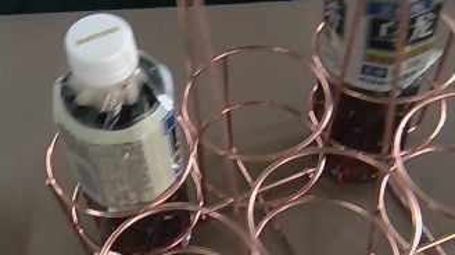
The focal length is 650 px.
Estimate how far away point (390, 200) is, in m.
0.485
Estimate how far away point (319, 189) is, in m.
0.501
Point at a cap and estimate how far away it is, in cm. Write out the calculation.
Position in the image: (99, 43)
Edge pixels: (91, 14), (111, 85)
Size in pixels = sqrt((111 - 91)^2 + (85 - 14)^2) = 74 px
True size ≈ 4.0 cm
Distance from the camera = focal length * true size / size in pixels = 650 * 4.0 / 74 = 35.1 cm
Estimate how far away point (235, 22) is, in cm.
61.3
